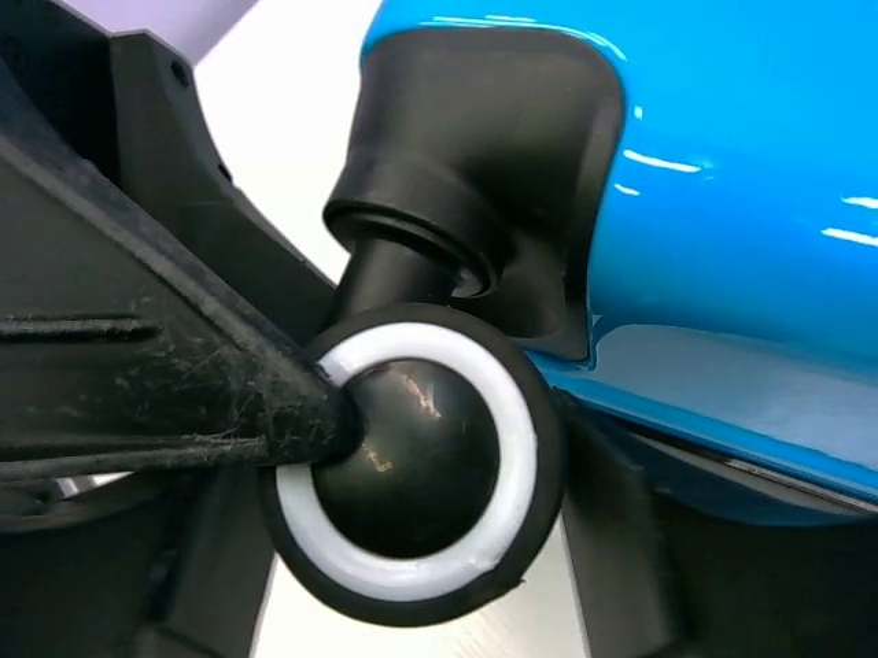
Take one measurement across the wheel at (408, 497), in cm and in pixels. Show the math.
Real span ~ 5.3 cm
Endpoints: (361, 620), (476, 320)
Span in pixels = sqrt((476 - 361)**2 + (620 - 320)**2) = 321 px
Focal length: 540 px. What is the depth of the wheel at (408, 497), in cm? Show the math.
Distance = focal length * real span / span in pixels = 540 * 5.3 / 321 = 8.9 cm
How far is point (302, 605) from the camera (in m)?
0.311
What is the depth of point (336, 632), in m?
0.300
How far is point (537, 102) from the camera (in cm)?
10.9
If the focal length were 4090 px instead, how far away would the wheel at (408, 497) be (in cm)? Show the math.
Distance = focal length * real span / span in pixels = 4090 * 5.3 / 321 = 67.5 cm
